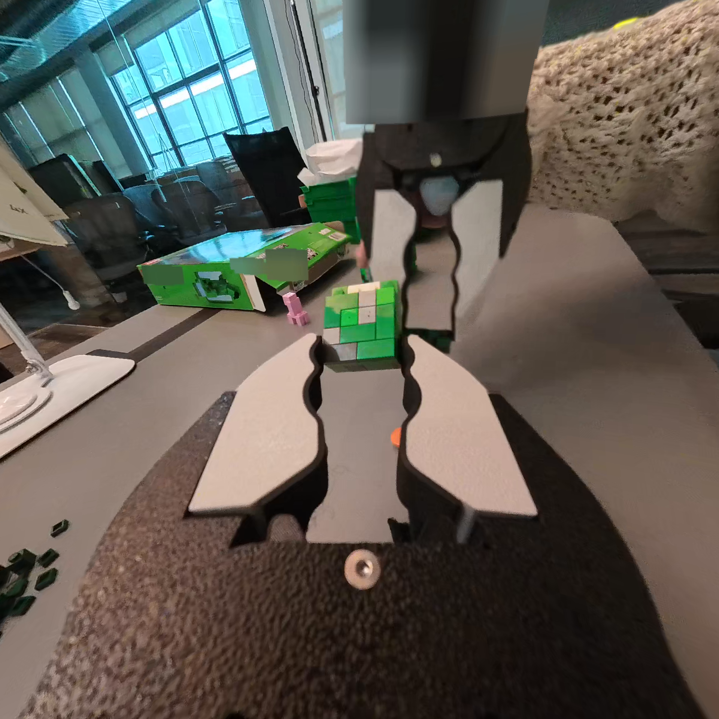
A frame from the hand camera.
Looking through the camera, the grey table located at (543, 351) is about 26.3 centimetres away.
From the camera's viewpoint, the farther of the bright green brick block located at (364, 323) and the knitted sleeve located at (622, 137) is the knitted sleeve.
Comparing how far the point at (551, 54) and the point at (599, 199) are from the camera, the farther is the point at (599, 199).
